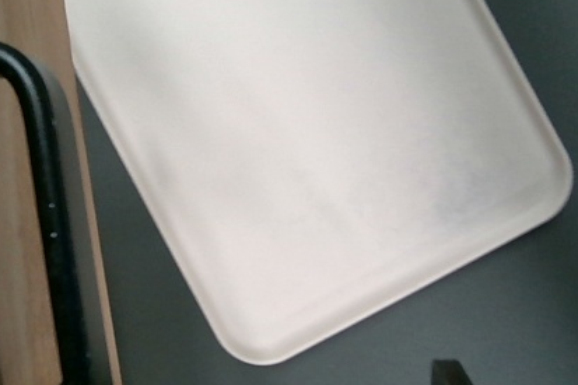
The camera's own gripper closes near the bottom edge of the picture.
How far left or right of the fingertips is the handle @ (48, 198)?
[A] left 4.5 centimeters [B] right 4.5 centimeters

[A]

